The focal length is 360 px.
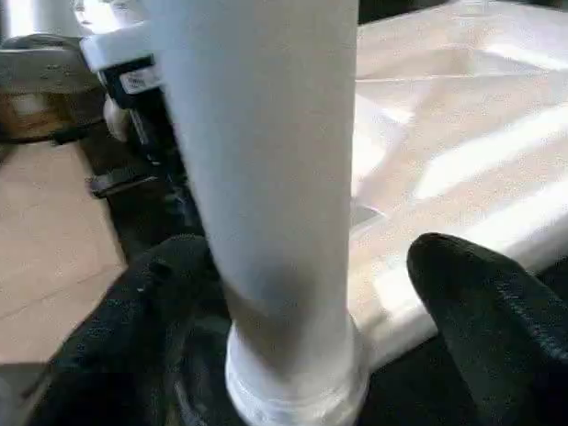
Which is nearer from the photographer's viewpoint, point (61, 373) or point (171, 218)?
point (61, 373)

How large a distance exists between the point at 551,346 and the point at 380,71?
409 millimetres

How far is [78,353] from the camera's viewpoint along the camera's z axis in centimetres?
6.1

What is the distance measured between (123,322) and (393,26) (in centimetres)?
47.4

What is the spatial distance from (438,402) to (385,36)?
404 millimetres

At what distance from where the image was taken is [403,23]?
442 mm

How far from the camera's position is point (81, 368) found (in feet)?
0.195

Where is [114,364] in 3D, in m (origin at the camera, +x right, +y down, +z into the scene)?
(-0.029, 0.026, 0.062)

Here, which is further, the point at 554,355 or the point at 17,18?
the point at 17,18

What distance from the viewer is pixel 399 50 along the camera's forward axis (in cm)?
42.9

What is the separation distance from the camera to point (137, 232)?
0.265 meters

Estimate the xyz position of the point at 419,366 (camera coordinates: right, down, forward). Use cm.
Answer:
(6.6, 7.5, 17.5)

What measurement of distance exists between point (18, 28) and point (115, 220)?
0.441 feet

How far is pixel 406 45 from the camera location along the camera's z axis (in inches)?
17.05

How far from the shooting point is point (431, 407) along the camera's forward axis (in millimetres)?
162

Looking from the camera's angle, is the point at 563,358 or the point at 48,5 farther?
the point at 48,5

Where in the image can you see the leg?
(265,157)

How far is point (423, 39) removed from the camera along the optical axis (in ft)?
1.444
